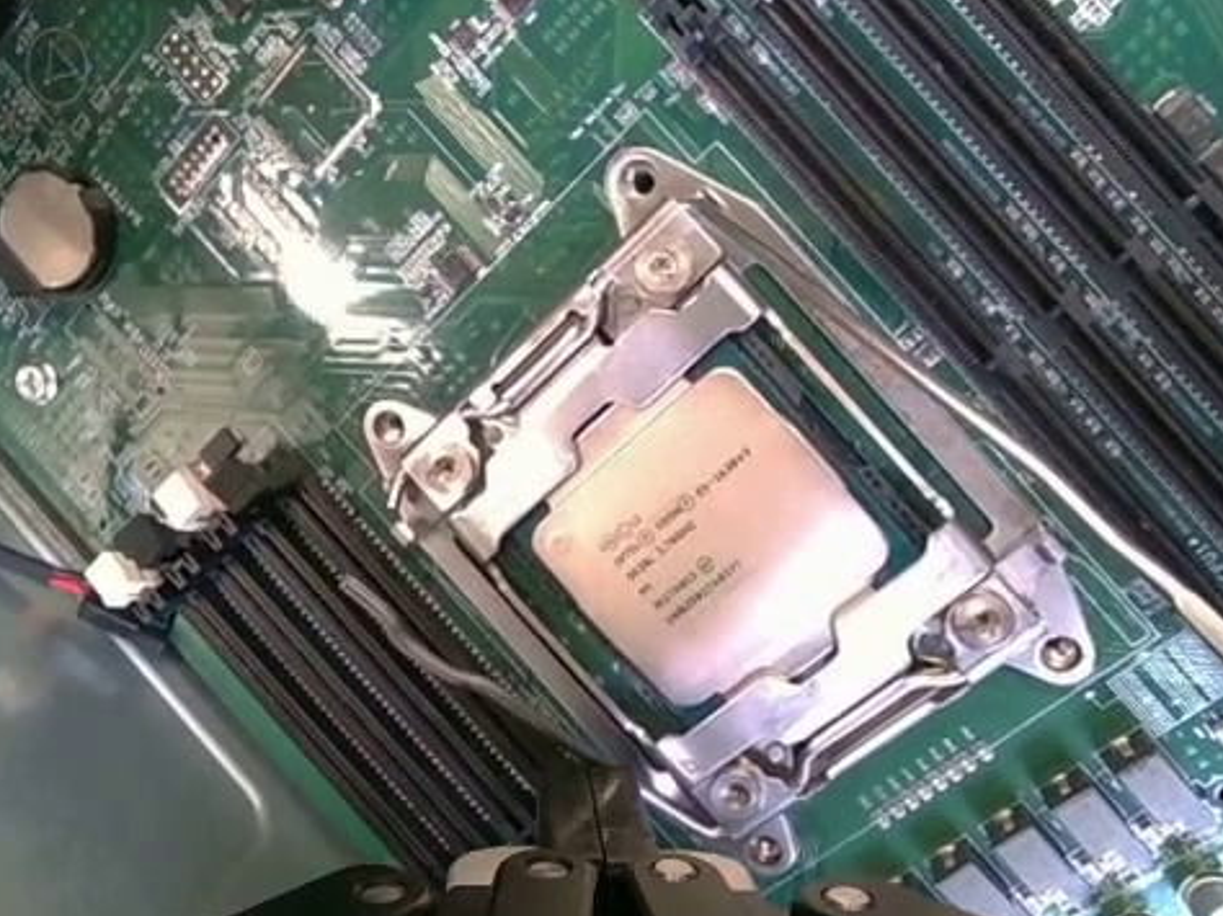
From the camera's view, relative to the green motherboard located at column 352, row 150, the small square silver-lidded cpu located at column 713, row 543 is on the right.
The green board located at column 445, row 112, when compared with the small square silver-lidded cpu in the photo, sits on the left.
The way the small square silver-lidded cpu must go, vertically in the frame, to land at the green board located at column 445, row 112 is up.
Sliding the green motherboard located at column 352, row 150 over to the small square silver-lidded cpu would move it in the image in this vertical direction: down.
